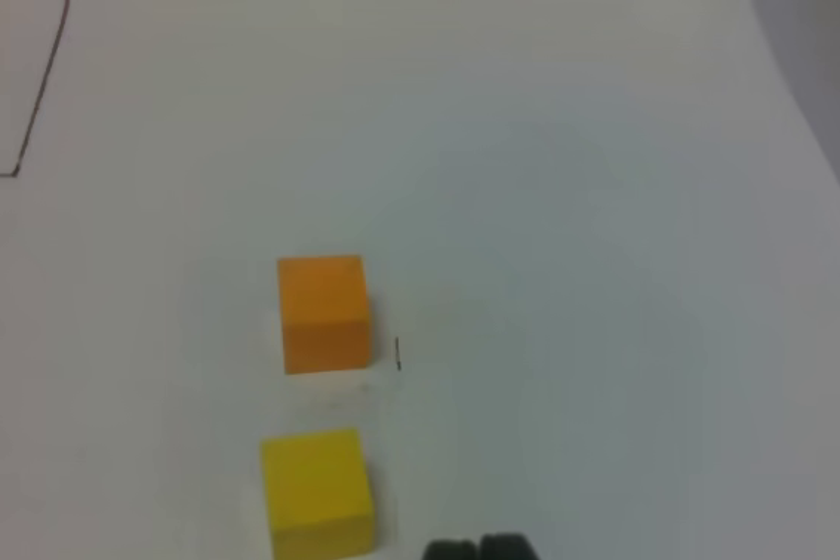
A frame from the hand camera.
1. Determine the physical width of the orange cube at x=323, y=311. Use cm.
4.1cm.
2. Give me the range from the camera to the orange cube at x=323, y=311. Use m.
0.416m.
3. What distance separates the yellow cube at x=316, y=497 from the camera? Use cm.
36.1cm.
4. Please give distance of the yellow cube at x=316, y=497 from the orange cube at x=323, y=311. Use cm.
9.5cm.
